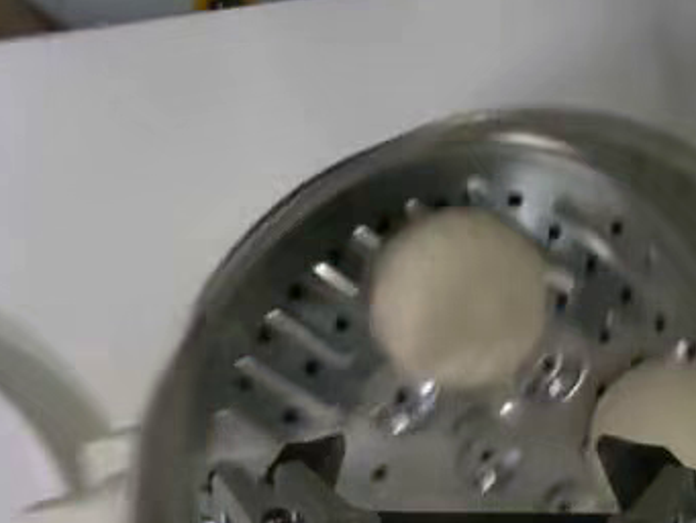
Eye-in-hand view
quick q: the spot at pixel (x=137, y=121) under 0.6 metres from the cam? Return a boolean. True
What's the camera's distance to the spot at pixel (x=105, y=115) (meters)? The spot at pixel (x=105, y=115) sits 0.419 metres from the camera.
depth of the spot at pixel (x=52, y=50)
Report lengths in meters. Along the camera's viewing axis, the spot at pixel (x=52, y=50) is 0.413 metres out.
Range to the spot at pixel (x=145, y=43) (meters)? The spot at pixel (x=145, y=43) appears at a camera distance of 0.421 metres.
Need depth of the spot at pixel (x=250, y=315) from the camera. Report lengths in meters. The estimated depth of the spot at pixel (x=250, y=315) from the camera is 0.285 metres.
Can you estimate how far the spot at pixel (x=145, y=43) is from the spot at pixel (x=52, y=50) (meters)? Going straight from the spot at pixel (x=52, y=50) to the spot at pixel (x=145, y=43) covers 0.050 metres.
Give me the depth of the spot at pixel (x=517, y=240). Report lengths in meters. The depth at the spot at pixel (x=517, y=240) is 0.293 metres.
Estimate the distance that separates the spot at pixel (x=284, y=264) and the spot at pixel (x=517, y=240). Report lengths in meters. From the spot at pixel (x=284, y=264) to the spot at pixel (x=517, y=240) it is 0.101 metres.
